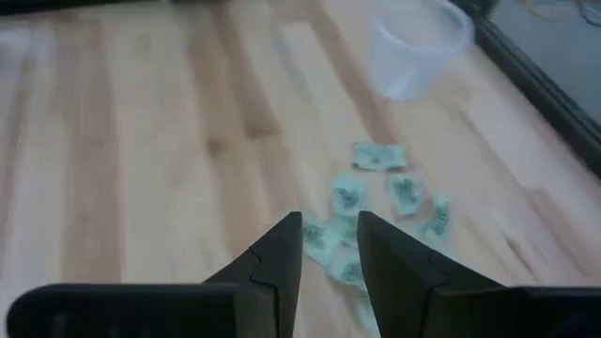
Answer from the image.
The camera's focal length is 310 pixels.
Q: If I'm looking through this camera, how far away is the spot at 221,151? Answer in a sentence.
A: The spot at 221,151 lies at roughly 323 millimetres from the camera.
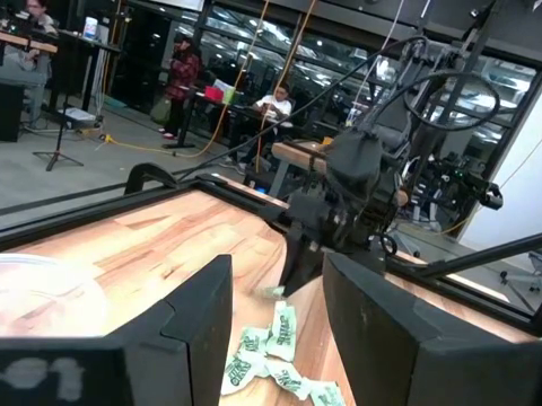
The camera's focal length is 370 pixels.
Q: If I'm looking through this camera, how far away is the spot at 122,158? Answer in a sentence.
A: The spot at 122,158 lies at roughly 3832 millimetres from the camera.
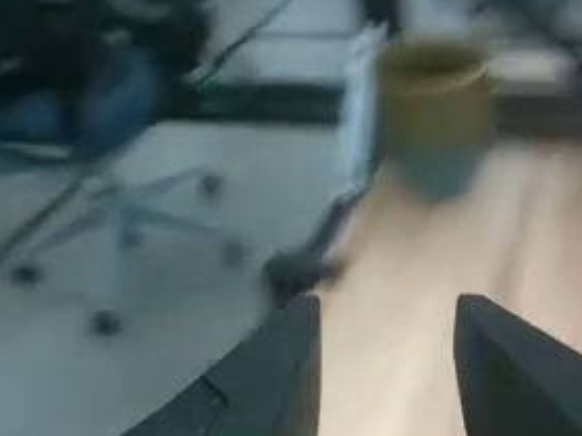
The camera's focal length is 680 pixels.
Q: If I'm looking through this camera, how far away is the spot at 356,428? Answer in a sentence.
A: The spot at 356,428 lies at roughly 389 millimetres from the camera.
